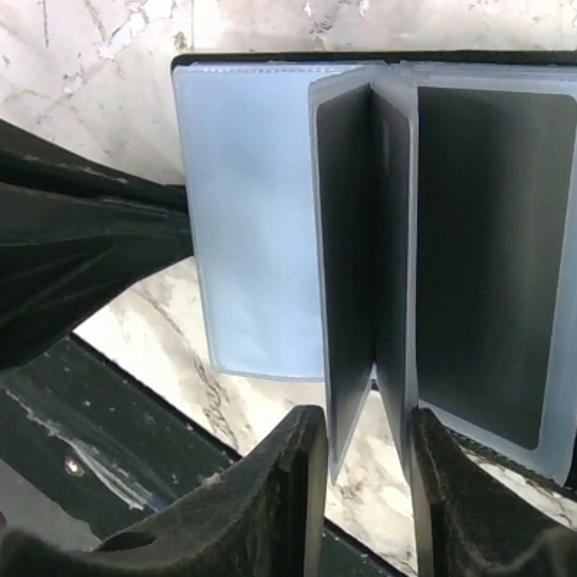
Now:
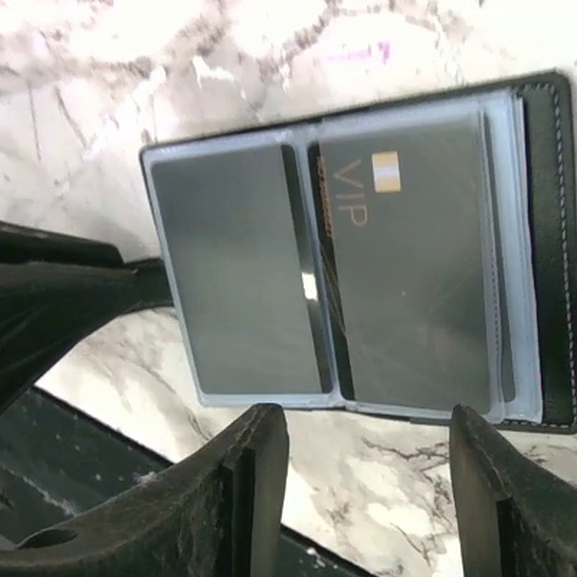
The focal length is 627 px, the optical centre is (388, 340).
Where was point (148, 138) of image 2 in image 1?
[183, 44]
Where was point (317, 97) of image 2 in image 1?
[401, 29]
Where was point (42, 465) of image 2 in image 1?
[27, 380]
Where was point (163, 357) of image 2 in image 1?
[172, 294]
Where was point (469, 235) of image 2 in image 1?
[567, 232]
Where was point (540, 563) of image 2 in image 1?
on the gripper
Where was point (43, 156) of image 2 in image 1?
[52, 42]
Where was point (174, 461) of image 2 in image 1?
[174, 403]
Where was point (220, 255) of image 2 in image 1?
[259, 201]
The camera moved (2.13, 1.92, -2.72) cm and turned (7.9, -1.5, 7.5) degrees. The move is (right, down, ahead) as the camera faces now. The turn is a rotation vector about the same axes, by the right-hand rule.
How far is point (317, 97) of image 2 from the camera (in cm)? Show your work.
In image 1: (401, 29)
Lens distortion: small
Corrected for the turn = (401, 29) rotated by (-7.9, 1.5, -7.5) degrees = (383, 130)
Parallax in x = 383 − 317 = 66 px
Pixels from centre = 383 − 388 = -5 px
Depth = (focal length × move right − pixels from centre × move ahead) / parallax = (627 × 2.13 − (-5) × (-2.72)) / 66 = (1335.51 − 13.6) / 66 = 1321.91 / 66 = 20.0 cm
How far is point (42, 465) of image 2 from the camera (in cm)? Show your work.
In image 1: (27, 380)
Lens distortion: small
Corrected for the turn = (27, 380) rotated by (-7.9, 1.5, -7.5) degrees = (54, 513)
Parallax in y = 513 − 465 = 48 px
Pixels from centre = 513 − 340 = 173 px
Depth = (focal length × move down − pixels from centre × move ahead) / parallax = (627 × 1.92 − 173 × (-2.72)) / 48 = (1203.84 − (-470.56)) / 48 = 1674.4 / 48 = 34.9 cm
